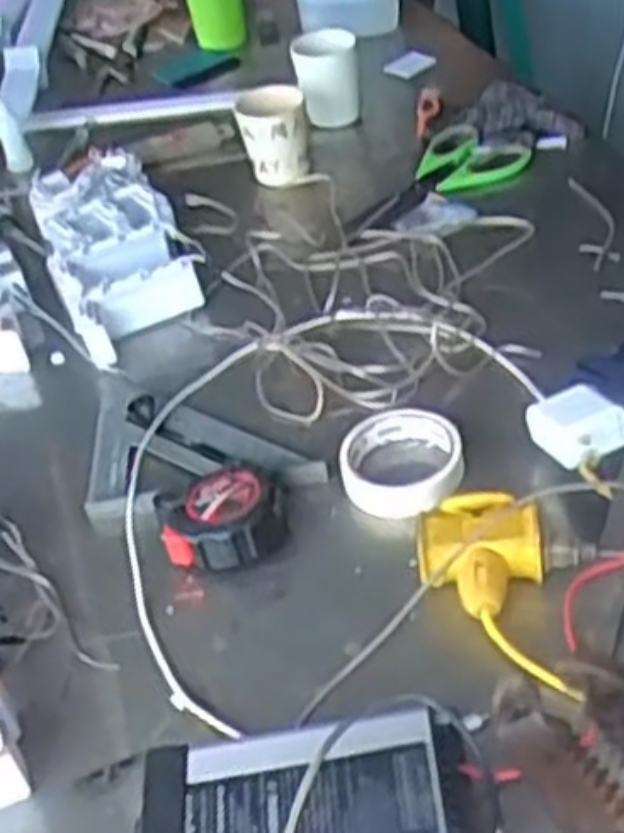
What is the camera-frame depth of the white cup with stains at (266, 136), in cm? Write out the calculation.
Edges: (271, 84), (271, 187)
True span across the line of sight ~ 11.3 cm
Apparent span = 187 - 84 = 103 px
Focal length ~ 1200 px
Depth = focal length * true span / apparent span = 1200 * 11.3 / 103 = 131.7 cm
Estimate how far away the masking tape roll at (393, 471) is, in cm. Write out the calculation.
Edges: (338, 461), (464, 461)
True span across the line of sight ~ 9.5 cm
Apparent span = 464 - 338 = 126 px
Depth = focal length * true span / apparent span = 1200 * 9.5 / 126 = 90.5 cm
